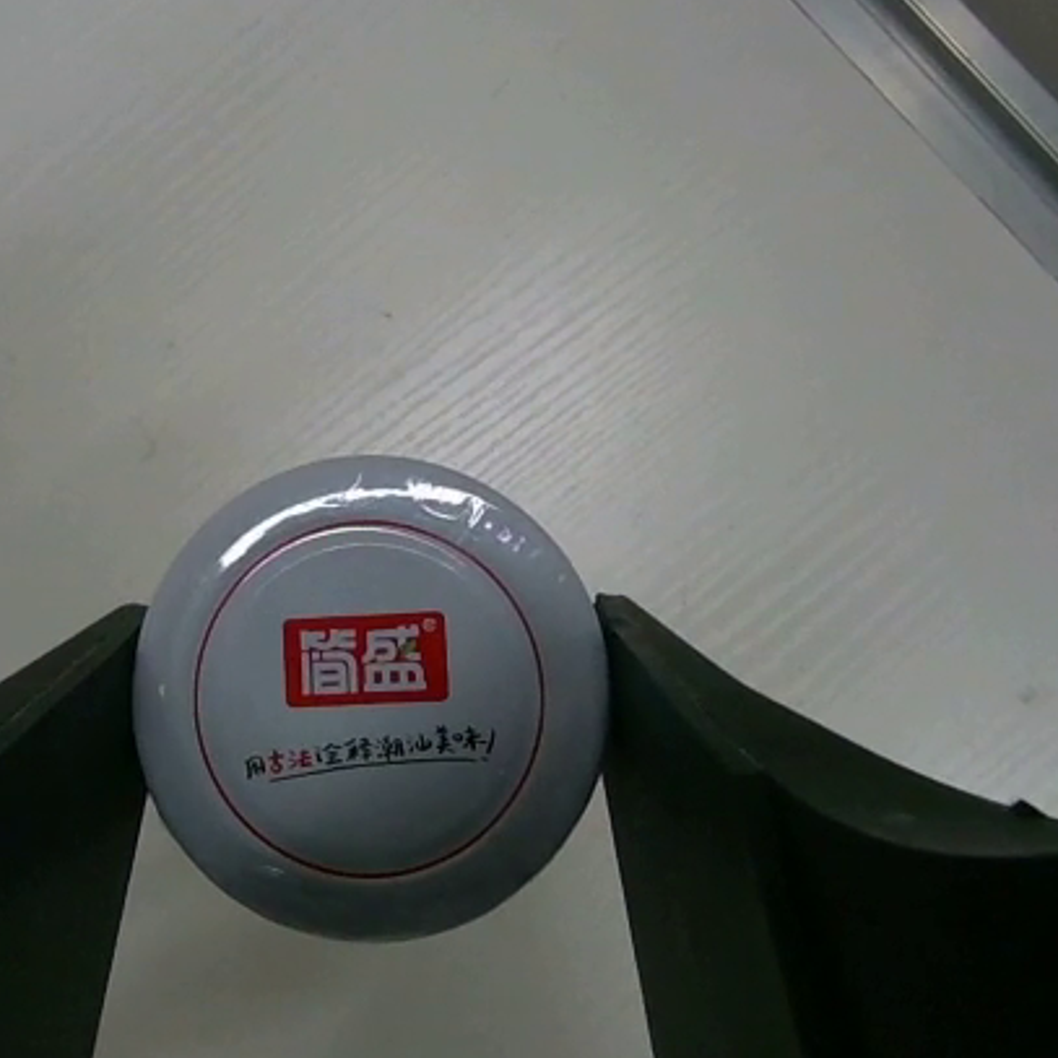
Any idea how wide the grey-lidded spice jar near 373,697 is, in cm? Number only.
5.8
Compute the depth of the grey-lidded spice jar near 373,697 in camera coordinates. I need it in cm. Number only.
12.2
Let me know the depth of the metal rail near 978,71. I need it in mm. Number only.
239
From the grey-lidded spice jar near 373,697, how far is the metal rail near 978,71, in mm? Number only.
220
